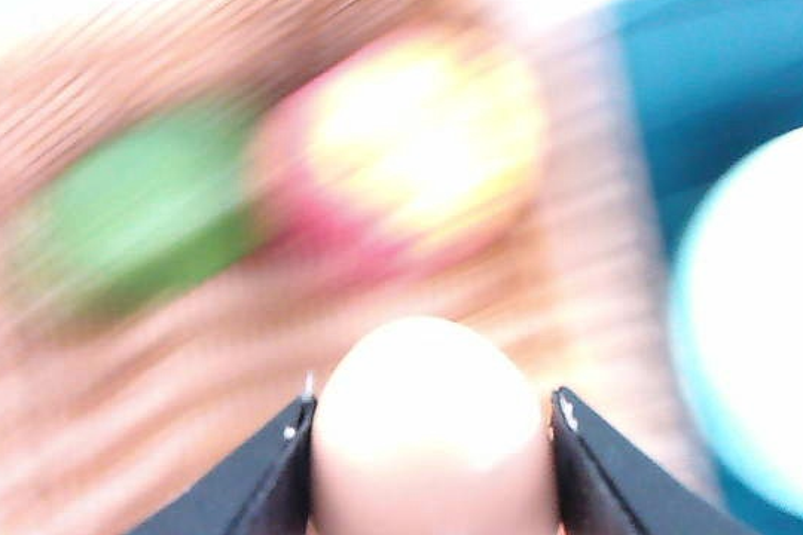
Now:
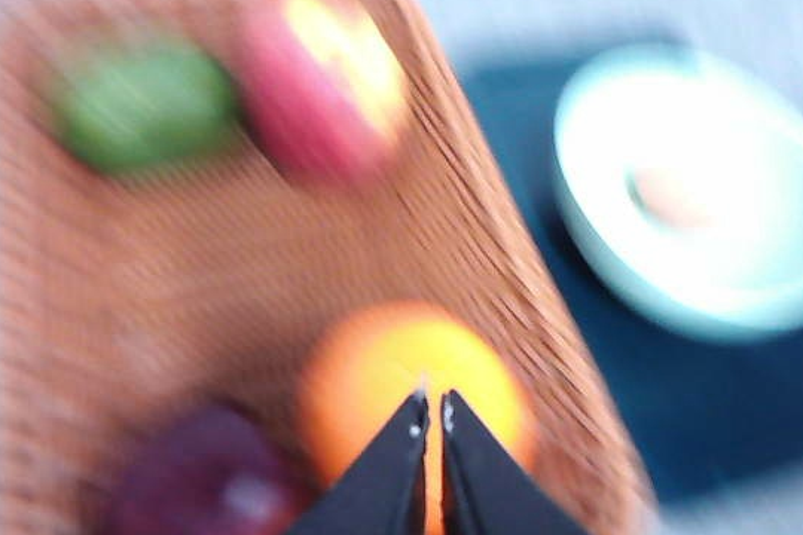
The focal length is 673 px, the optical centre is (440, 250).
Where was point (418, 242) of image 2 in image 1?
hidden
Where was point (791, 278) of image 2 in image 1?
out of view
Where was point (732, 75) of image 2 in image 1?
out of view
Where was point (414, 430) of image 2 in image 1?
on the gripper
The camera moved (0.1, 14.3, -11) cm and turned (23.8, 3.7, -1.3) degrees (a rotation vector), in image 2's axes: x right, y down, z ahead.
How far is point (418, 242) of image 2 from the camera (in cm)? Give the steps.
Same point in image 1: hidden, so can't triangulate
Depth ≈ 32.9 cm
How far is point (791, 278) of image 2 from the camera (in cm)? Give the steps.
Same point in image 1: out of view, so can't triangulate
Depth ≈ 31.9 cm
